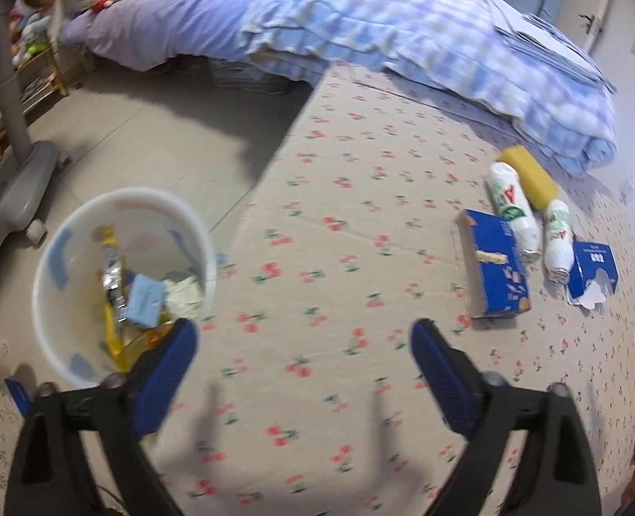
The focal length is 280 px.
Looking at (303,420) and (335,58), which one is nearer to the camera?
(303,420)

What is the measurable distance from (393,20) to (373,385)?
0.457 meters

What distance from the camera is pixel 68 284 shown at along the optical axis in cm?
19.7

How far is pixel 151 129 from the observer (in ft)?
2.233

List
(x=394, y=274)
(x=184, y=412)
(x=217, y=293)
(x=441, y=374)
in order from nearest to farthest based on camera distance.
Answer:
(x=441, y=374)
(x=184, y=412)
(x=217, y=293)
(x=394, y=274)

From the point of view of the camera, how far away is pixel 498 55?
9.79 inches

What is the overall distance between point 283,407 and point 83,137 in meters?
1.070

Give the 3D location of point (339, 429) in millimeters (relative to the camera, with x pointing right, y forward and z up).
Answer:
(15, 148, -106)

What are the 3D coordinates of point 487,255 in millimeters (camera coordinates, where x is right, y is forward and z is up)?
(136, 193, 1)

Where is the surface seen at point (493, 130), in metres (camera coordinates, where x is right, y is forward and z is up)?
(0.275, 0.332, 0.192)

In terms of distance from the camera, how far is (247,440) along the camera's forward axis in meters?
0.137

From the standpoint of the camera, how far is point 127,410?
0.055 m

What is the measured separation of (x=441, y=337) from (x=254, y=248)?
143 mm

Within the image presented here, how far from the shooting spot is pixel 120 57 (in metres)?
0.633

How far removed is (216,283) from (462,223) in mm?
205

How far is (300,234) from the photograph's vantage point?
20.8 cm

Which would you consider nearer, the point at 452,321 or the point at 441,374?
the point at 441,374

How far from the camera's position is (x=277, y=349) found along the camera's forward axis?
0.548 ft

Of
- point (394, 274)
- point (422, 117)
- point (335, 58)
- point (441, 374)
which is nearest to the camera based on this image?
point (441, 374)

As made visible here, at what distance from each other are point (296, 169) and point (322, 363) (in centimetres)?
16.3

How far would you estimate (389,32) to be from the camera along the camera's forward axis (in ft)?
0.962

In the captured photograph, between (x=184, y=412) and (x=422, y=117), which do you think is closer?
(x=184, y=412)

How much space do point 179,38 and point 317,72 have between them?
444 millimetres
